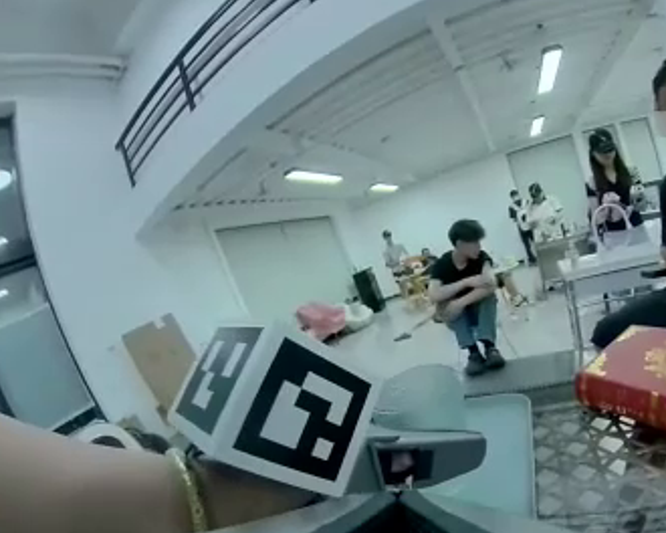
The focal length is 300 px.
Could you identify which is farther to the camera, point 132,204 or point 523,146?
point 523,146

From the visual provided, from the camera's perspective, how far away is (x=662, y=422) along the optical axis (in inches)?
6.91

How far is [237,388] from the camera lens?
0.117 metres

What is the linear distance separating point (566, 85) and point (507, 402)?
520.4 cm

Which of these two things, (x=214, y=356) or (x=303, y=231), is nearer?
(x=214, y=356)

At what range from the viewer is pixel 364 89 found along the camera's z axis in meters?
3.018

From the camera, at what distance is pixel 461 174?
5716 millimetres

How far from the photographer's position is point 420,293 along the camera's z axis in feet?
18.582

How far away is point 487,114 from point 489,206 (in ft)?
6.206

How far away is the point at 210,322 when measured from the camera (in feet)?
13.890

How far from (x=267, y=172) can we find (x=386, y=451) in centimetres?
452.3

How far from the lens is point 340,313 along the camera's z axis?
5665 millimetres

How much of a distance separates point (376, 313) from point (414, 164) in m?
3.168

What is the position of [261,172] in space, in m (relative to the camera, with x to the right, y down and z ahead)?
(-0.982, -1.287, 4.303)

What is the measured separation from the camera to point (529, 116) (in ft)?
14.780

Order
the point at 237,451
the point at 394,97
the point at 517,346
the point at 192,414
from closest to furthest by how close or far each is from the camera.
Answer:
the point at 237,451
the point at 192,414
the point at 517,346
the point at 394,97

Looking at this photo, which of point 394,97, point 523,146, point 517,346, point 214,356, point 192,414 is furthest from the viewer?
point 523,146

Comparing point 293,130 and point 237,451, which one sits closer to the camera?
point 237,451

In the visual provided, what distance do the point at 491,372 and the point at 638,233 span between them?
4.389ft

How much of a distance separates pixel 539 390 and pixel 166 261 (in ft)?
14.563

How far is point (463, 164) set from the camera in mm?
5697

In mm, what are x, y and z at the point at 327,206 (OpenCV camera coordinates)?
(-125, -1331, 7034)

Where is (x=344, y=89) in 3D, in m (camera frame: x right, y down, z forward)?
(0.058, -1.725, 2.937)
